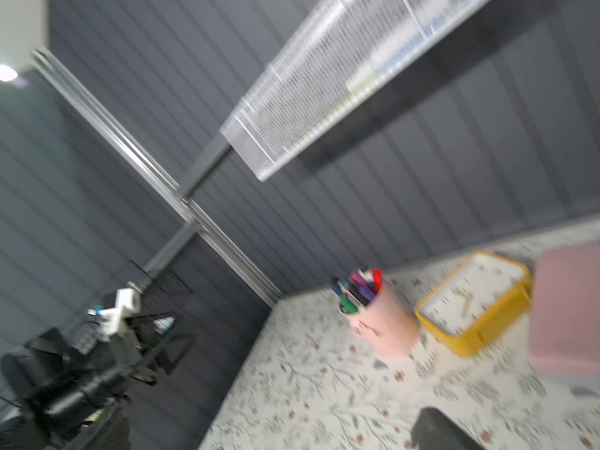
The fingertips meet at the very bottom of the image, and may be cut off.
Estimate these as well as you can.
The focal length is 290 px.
[request] Lateral shift needed to align the end effector with the pale pink case at column 575, row 352 (meters)?
[reply] Right: 0.307 m.
[request] In the approach direction, what's the distance between the fingertips and the pale pink case at column 575, row 352 (meters)?
[reply] 0.169 m.
